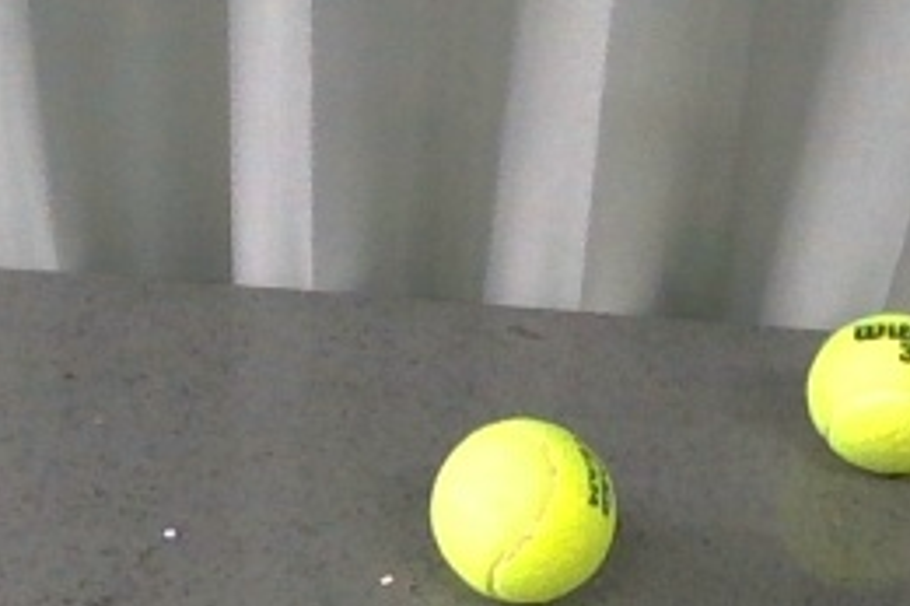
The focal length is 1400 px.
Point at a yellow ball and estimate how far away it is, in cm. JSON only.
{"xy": [890, 380], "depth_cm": 57.7}
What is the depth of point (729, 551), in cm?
55.6
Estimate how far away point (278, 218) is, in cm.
70.8
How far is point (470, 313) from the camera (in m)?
0.714
